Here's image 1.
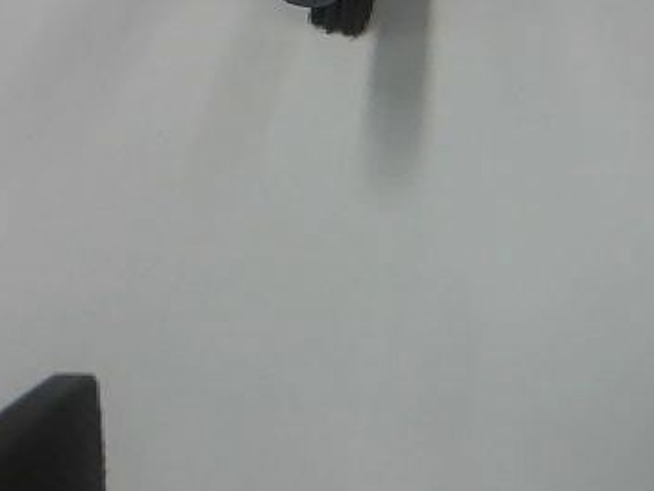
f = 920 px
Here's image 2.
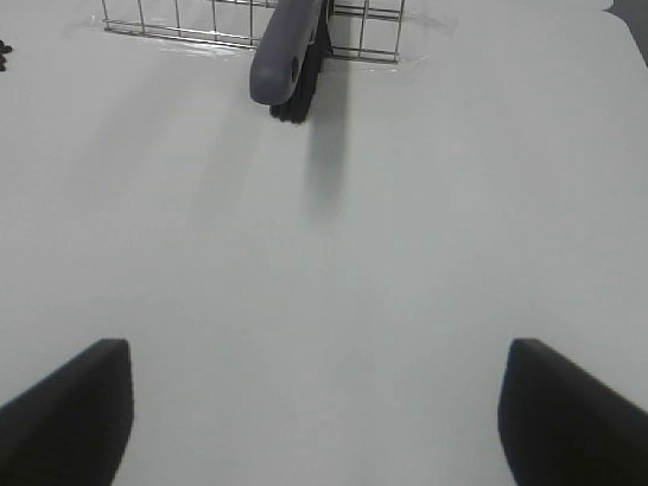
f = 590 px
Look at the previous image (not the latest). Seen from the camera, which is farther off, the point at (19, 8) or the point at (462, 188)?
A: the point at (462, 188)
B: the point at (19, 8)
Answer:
B
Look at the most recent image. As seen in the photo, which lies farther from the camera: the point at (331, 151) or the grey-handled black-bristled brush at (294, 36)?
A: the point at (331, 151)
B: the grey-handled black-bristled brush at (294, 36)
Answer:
A
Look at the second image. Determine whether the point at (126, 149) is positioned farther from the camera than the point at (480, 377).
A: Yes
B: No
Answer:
A
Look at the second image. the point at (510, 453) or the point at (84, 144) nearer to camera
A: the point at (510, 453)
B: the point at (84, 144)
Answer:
A
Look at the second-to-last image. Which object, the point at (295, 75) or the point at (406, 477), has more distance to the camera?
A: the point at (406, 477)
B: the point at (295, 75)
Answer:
B
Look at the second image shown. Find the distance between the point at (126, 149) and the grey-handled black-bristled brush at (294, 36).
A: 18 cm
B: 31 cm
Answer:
A
